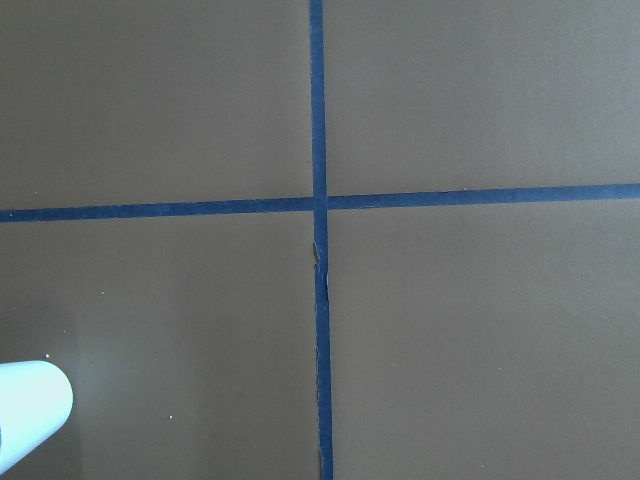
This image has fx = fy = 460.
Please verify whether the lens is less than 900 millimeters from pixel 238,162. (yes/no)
yes
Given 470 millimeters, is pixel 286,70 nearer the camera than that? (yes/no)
yes
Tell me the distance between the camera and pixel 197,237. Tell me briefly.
349 millimeters or so.
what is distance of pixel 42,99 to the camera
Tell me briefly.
Looks like 365 millimeters.
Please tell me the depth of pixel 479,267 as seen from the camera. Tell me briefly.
About 330 millimeters.
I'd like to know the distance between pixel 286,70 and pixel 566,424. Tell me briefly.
324 millimeters or so.
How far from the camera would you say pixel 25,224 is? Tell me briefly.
Around 363 millimeters.
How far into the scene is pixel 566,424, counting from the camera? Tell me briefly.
321 millimeters, roughly.
